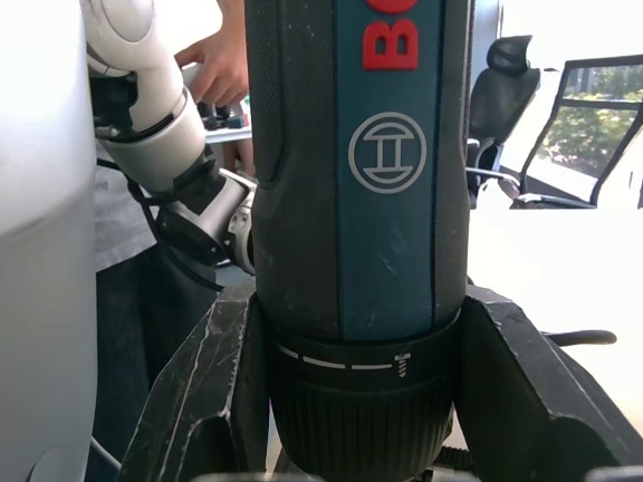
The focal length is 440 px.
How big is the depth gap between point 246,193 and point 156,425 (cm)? roughly 27.2 cm
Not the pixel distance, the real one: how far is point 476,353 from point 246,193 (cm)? roughly 27.4 cm
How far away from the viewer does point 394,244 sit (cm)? roughly 6.6 cm
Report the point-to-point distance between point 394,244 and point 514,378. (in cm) roughly 2.6 cm
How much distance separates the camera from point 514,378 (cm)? roughly 6.2 cm
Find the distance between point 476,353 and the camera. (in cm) roughly 7.4 cm
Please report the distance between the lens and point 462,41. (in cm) roughly 6.2 cm
